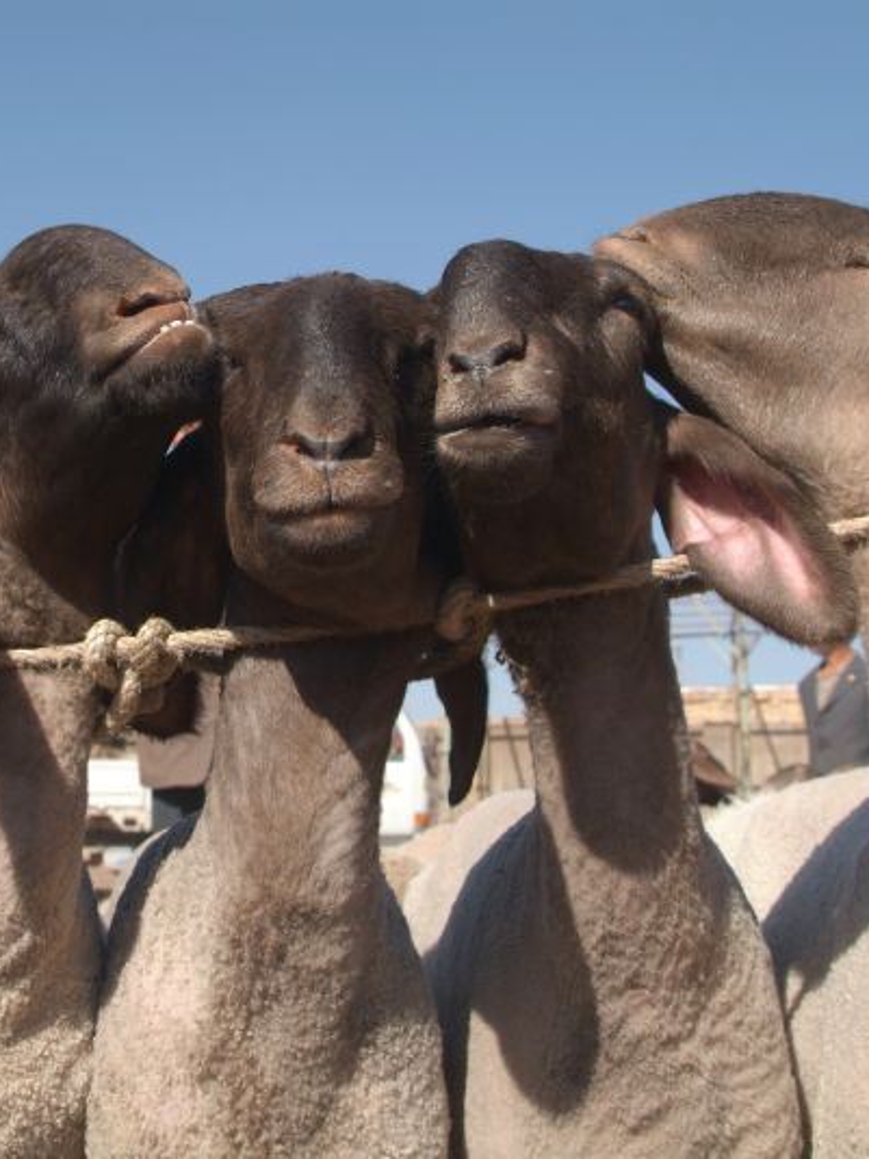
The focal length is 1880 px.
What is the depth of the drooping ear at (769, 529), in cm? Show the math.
Edges: (661, 436), (857, 631)
Real span: about 17.6 cm
Span in pixels = sqrt((857 - 661)^2 + (631 - 436)^2) = 276 px
Distance from the camera = focal length * real span / span in pixels = 1880 * 17.6 / 276 = 119.9 cm
